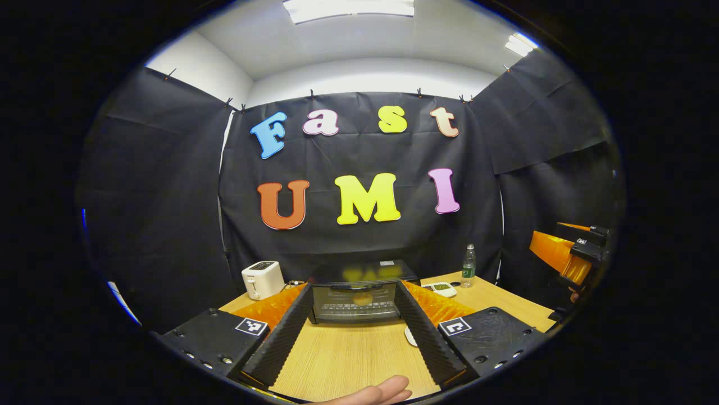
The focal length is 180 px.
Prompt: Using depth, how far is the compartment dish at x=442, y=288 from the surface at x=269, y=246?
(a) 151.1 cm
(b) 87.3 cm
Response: b

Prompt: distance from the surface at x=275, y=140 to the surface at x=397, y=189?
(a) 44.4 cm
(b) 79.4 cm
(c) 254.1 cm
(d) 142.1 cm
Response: b

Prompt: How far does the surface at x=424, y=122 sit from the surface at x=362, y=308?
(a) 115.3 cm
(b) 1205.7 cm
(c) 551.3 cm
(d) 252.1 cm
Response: a

